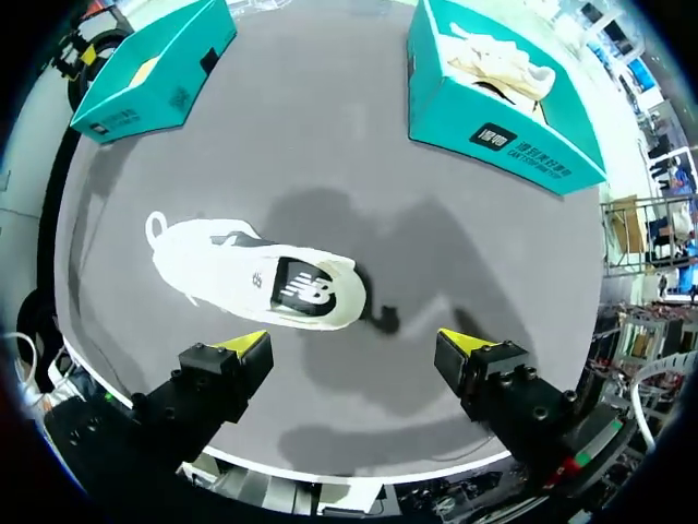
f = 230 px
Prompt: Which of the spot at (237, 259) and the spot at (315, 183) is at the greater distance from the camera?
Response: The spot at (315, 183).

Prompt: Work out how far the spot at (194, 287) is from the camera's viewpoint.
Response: 21.2 cm.

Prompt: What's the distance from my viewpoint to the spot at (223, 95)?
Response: 29.7 cm.

